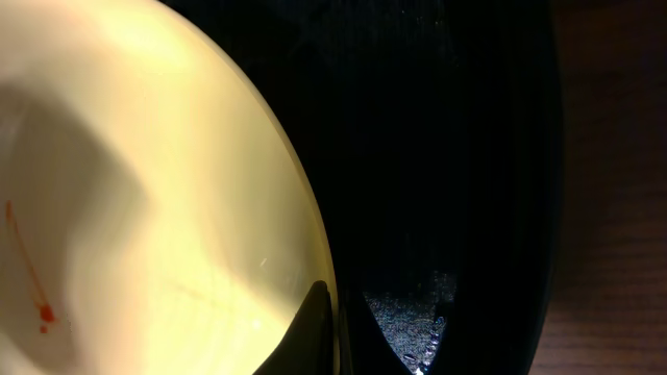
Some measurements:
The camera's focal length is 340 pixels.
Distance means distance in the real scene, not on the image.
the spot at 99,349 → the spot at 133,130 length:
0.088 metres
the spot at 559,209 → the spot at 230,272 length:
0.101 metres
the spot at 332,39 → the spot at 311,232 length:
0.059 metres
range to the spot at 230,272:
0.113 metres
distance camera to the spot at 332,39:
0.101 metres
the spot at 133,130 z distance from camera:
0.116 metres
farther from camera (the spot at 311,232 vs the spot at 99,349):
the spot at 99,349
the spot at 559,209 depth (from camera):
0.093 metres
